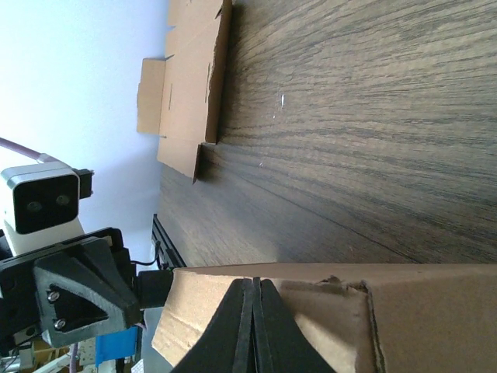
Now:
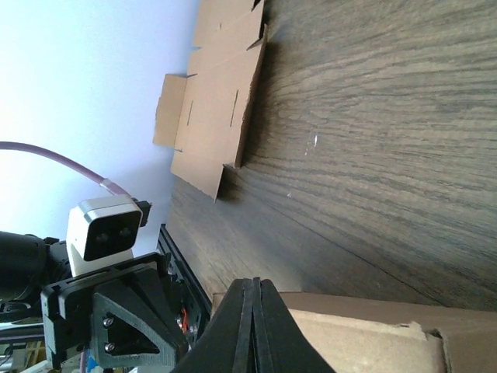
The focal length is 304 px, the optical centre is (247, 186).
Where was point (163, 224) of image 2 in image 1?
[155, 215]
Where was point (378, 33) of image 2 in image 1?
out of view
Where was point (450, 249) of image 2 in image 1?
[423, 197]
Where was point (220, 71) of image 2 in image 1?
[194, 46]
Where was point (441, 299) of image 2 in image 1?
[415, 255]
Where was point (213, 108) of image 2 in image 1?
[190, 86]
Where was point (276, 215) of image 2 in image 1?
[251, 188]
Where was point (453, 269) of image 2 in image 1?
[426, 219]
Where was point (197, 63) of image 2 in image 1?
[173, 43]
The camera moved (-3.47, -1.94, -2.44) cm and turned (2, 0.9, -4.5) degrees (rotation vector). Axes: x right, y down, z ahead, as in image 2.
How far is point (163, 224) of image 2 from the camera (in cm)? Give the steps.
In image 1: (155, 215)
Lens distortion: small
With the camera's turn undone = (155, 215) rotated by (-2, -0.9, 4.5) degrees = (147, 218)
Shift in x = 147 - 163 = -16 px
Pixels from centre = 147 - 247 = -100 px
Depth = (focal length * move right - pixels from centre * move ahead) / shift = (304 * (-3.47) - (-100) * (-2.44)) / (-16) = (-1054.88 - 244) / (-16) = -1298.88 / (-16) = 81.2 cm
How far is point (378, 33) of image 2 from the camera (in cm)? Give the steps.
In image 1: out of view, so can't triangulate
Depth by eye ≈ 24.5 cm
